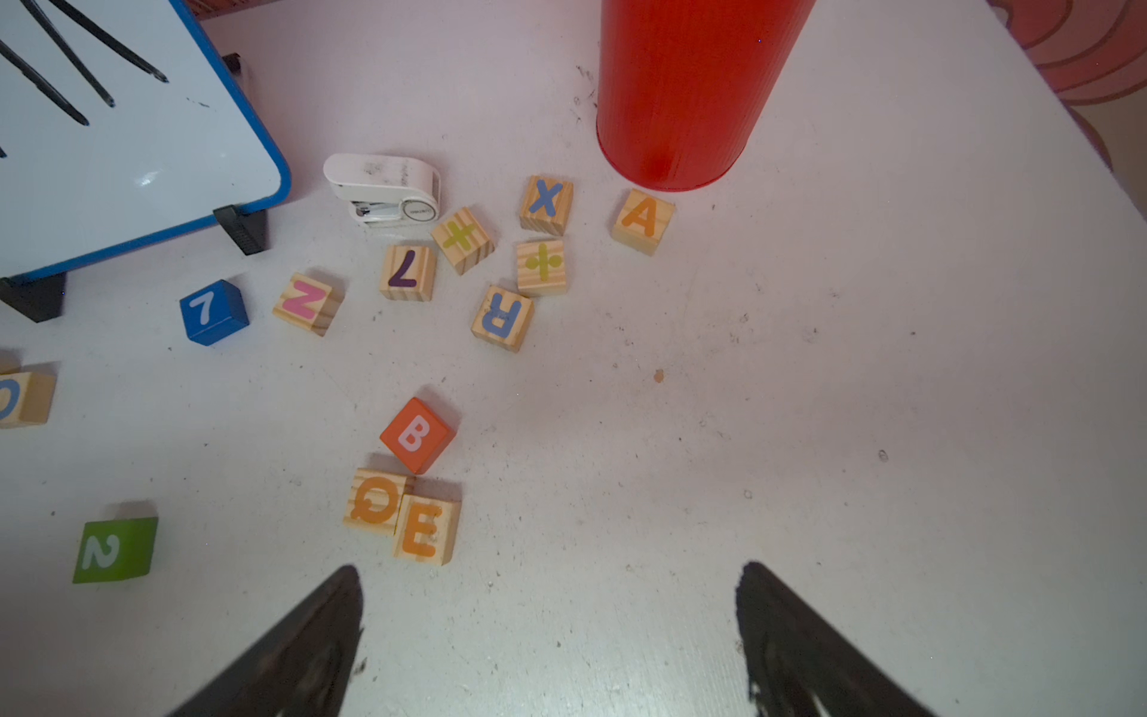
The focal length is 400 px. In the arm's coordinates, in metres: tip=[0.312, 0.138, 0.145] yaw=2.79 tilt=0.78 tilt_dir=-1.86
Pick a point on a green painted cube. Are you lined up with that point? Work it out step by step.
Green painted cube: pixel (117, 544)
Spot straight below the gripper: (571, 535)
Gap right in the image ≈ -0.255 m
Gap up in the image ≈ -0.006 m
Image right, in the arm's axes = (cos(yaw), sin(yaw)) = (cos(2.79), sin(2.79)) = (-0.939, 0.344)
Image up, in the arm's axes = (-sin(yaw), cos(yaw)) = (-0.344, -0.939)
Move = gap right × image right + gap up × image up = -0.255 × (-0.939, 0.344) + (-0.006) × (-0.344, -0.939) = (0.242, -0.082) m
Target = tip + move = (0.312, 0.138) + (0.242, -0.082) = (0.554, 0.056) m
Length of the move = √(0.242² + (-0.082)²) = 0.256 m
Lined up (within 0.02 m)? 0.256 ≥ 0.02, so no
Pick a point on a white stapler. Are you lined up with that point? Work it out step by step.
White stapler: pixel (388, 187)
Spot straight below the gripper: (571, 535)
Gap right in the image ≈ -0.113 m
Gap up in the image ≈ 0.191 m
Image right, in the arm's axes = (cos(yaw), sin(yaw)) = (cos(2.79), sin(2.79)) = (-0.939, 0.344)
Image up, in the arm's axes = (-sin(yaw), cos(yaw)) = (-0.344, -0.939)
Move = gap right × image right + gap up × image up = -0.113 × (-0.939, 0.344) + 0.191 × (-0.344, -0.939) = (0.040, -0.218) m
Target = tip + move = (0.312, 0.138) + (0.040, -0.218) = (0.352, -0.080) m
Length of the move = √(0.040² + (-0.218)²) = 0.222 m
Lined up (within 0.02 m)? 0.222 ≥ 0.02, so no
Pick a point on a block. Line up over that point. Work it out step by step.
Block: pixel (643, 220)
Spot straight below the gripper: (571, 535)
Gap right in the image ≈ 0.048 m
Gap up in the image ≈ 0.177 m
Image right, in the arm's axes = (cos(yaw), sin(yaw)) = (cos(2.79), sin(2.79)) = (-0.939, 0.344)
Image up, in the arm's axes = (-sin(yaw), cos(yaw)) = (-0.344, -0.939)
Move = gap right × image right + gap up × image up = 0.048 × (-0.939, 0.344) + 0.177 × (-0.344, -0.939) = (-0.106, -0.150) m
Target = tip + move = (0.312, 0.138) + (-0.106, -0.150) = (0.206, -0.012) m
Length of the move = √((-0.106)² + (-0.150)²) = 0.184 m
Lined up already (within 0.02 m)? 0.184 ≥ 0.02, so no
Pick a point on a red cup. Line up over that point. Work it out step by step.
Red cup: pixel (695, 58)
Spot straight below the gripper: (571, 535)
Gap right in the image ≈ 0.065 m
Gap up in the image ≈ 0.210 m
Image right, in the arm's axes = (cos(yaw), sin(yaw)) = (cos(2.79), sin(2.79)) = (-0.939, 0.344)
Image up, in the arm's axes = (-sin(yaw), cos(yaw)) = (-0.344, -0.939)
Move = gap right × image right + gap up × image up = 0.065 × (-0.939, 0.344) + 0.210 × (-0.344, -0.939) = (-0.133, -0.175) m
Target = tip + move = (0.312, 0.138) + (-0.133, -0.175) = (0.179, -0.037) m
Length of the move = √((-0.133)² + (-0.175)²) = 0.220 m
Lined up already (within 0.02 m)? 0.220 ≥ 0.02, so no
